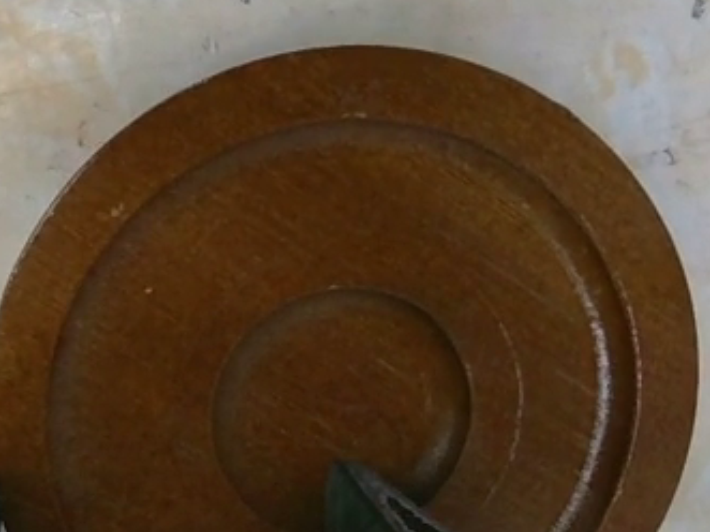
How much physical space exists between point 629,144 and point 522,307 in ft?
0.106

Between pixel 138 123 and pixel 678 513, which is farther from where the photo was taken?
pixel 678 513

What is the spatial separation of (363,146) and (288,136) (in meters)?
0.011

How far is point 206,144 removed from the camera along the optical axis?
0.131 meters

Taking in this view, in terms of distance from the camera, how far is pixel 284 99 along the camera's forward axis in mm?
132

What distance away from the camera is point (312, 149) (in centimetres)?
13.5

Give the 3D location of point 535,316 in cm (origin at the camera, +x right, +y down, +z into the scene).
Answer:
(2.6, 0.8, 14.6)

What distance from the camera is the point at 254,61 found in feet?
0.430

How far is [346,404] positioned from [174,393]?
0.027m

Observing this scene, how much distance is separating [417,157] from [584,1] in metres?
0.037

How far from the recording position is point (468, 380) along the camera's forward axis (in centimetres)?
14.6

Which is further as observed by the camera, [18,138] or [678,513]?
[678,513]

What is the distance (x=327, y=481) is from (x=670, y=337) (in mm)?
56

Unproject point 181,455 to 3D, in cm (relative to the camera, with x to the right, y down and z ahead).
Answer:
(-2.6, 2.9, 13.8)

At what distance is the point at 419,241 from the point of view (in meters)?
0.141

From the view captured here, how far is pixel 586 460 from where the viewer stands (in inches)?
5.90

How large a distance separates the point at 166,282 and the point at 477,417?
52 millimetres

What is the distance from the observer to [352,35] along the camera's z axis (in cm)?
14.4

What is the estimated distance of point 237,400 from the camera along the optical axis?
0.140 meters

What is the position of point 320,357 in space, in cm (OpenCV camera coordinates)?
(-0.6, 1.4, 14.2)

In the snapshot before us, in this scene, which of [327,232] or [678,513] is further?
[678,513]
